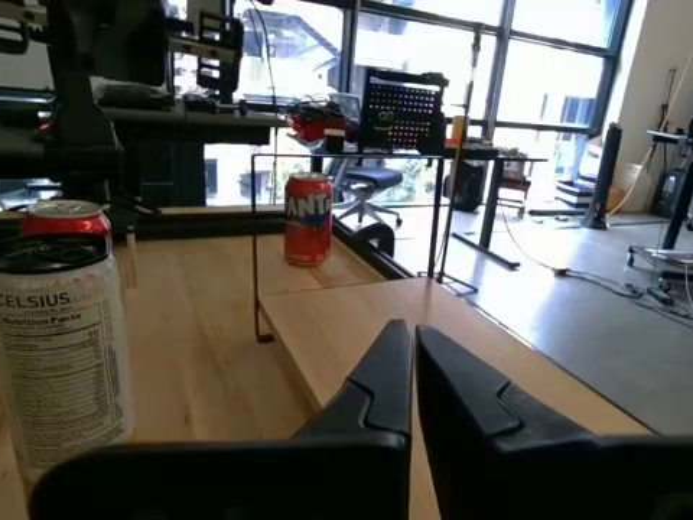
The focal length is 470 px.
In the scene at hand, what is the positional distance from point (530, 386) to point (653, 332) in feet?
8.51

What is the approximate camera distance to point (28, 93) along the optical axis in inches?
107.30

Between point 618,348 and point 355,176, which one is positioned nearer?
point 618,348

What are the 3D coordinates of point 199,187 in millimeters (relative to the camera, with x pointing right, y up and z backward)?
(-965, 483, -3167)

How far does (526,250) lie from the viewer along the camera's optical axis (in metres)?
3.56

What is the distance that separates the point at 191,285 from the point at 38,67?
2.84 meters

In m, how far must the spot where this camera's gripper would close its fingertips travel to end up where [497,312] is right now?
2.58

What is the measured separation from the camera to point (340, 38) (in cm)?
359.6

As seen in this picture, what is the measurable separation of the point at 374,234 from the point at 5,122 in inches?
40.72

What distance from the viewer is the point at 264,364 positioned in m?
0.43

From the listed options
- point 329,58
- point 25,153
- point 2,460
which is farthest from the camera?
point 329,58

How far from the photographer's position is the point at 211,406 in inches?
14.56

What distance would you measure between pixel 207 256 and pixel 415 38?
3.79m

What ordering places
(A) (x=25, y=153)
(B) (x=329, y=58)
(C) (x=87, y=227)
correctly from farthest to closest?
(B) (x=329, y=58) → (A) (x=25, y=153) → (C) (x=87, y=227)

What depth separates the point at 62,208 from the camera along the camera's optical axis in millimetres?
406

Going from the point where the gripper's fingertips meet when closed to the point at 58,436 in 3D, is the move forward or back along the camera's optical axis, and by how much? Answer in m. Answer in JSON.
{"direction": "forward", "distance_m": 0.148}

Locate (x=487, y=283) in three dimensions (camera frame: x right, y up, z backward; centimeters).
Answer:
(90.1, -15.2, -293.6)

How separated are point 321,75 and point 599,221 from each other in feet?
9.64

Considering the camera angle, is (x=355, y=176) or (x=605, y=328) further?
(x=355, y=176)

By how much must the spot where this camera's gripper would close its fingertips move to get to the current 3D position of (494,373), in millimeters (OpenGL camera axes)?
(6, 1, 34)

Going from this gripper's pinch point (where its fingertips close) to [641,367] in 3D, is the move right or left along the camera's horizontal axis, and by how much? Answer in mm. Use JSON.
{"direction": "right", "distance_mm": 1355}

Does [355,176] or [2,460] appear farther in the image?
[355,176]

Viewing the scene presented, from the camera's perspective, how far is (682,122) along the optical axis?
4.80 m

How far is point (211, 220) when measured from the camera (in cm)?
79.5

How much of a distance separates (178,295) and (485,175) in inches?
143.94

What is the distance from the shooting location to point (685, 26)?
14.675ft

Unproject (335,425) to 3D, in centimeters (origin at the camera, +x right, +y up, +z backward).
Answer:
(-0.1, -2.1, -6.0)
